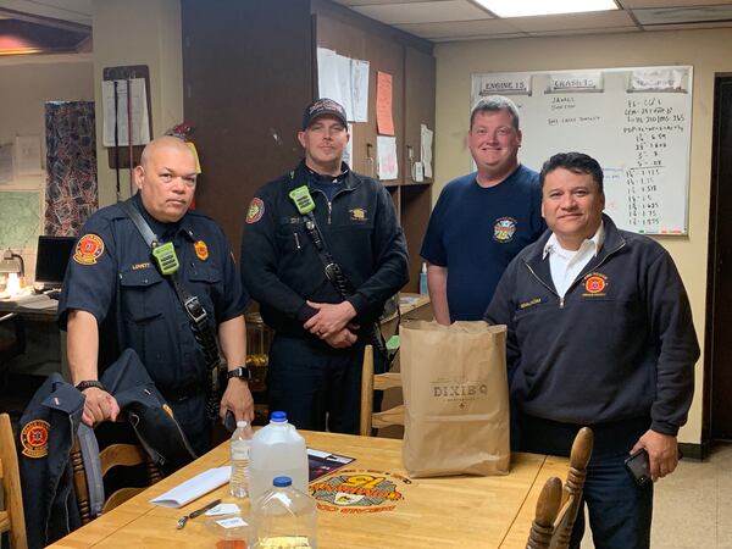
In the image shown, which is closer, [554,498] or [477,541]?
[554,498]

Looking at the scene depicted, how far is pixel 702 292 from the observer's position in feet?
15.1

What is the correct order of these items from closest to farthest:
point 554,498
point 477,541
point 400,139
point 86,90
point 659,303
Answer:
point 554,498 < point 477,541 < point 659,303 < point 400,139 < point 86,90

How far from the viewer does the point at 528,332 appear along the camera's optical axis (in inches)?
88.4

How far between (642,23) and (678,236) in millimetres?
1125

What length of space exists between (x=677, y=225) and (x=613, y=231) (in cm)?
254

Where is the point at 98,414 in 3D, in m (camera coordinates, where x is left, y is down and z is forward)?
(0.68, 0.35, 2.18)

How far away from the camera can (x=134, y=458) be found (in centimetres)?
223

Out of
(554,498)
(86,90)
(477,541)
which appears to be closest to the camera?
(554,498)

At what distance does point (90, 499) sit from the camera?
79.9 inches

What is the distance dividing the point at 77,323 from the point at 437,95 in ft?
9.82

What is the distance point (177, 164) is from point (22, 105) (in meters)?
3.74

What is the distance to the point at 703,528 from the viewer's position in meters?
3.71

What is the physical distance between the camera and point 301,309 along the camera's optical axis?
2.91 m

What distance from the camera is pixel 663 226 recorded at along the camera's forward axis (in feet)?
15.0

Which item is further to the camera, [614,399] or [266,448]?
[614,399]

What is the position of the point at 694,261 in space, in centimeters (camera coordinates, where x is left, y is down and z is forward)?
(-174, -7, 457)

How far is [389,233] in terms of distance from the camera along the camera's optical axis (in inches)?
123

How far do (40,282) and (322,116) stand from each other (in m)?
3.35

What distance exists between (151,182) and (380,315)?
0.99 m

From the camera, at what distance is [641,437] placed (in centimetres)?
220

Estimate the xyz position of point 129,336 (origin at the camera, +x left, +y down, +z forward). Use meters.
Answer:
(0.70, 0.18, 2.54)
